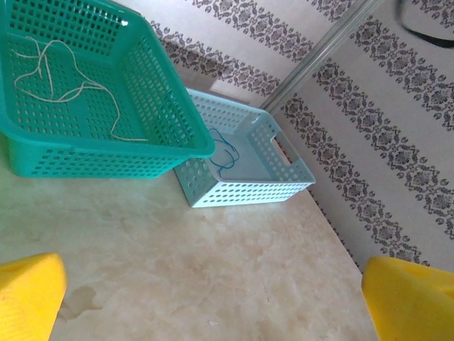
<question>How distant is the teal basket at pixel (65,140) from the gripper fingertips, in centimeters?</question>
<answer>23.0cm</answer>
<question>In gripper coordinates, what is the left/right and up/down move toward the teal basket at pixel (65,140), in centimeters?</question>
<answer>13.6cm left; 3.0cm down</answer>
